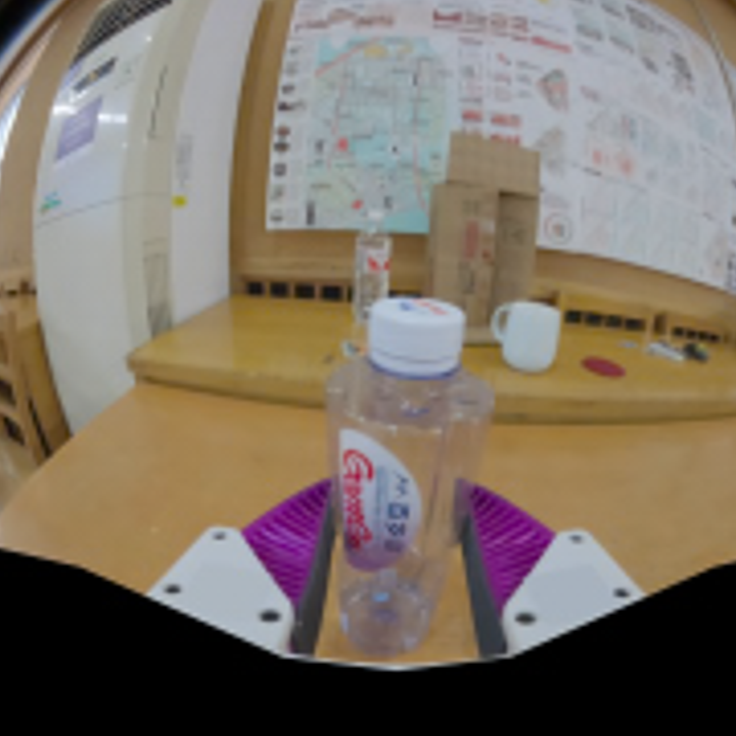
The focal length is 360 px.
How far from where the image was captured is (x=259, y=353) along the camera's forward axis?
1.833 feet

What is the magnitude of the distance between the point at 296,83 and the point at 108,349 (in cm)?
81.1

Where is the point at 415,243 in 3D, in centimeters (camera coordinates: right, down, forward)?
(11.9, -32.2, 88.0)

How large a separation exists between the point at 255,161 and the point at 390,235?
1.424 feet

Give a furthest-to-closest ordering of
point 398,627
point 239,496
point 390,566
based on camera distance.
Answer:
point 239,496
point 398,627
point 390,566

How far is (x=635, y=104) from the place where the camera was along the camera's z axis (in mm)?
585

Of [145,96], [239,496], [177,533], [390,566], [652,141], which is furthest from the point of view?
[652,141]

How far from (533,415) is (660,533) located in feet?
0.863

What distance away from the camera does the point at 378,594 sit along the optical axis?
0.146m

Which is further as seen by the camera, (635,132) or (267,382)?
(635,132)

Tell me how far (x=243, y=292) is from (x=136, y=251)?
450mm

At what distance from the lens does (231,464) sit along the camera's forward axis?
378 millimetres

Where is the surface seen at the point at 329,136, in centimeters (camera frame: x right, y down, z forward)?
(-11.3, -59.3, 78.4)

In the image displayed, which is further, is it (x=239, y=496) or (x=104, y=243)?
(x=104, y=243)

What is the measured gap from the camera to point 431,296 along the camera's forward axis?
0.731 metres

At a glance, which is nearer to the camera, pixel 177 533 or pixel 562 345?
pixel 177 533

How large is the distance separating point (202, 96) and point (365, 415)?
85.3 centimetres

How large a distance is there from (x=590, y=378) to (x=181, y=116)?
94.2 cm

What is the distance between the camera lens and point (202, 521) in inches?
11.52

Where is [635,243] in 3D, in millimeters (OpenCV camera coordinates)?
(762, -349, 763)

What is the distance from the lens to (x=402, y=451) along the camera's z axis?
11.1 centimetres

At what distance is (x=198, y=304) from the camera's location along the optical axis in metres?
0.781

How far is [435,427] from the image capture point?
0.108 meters
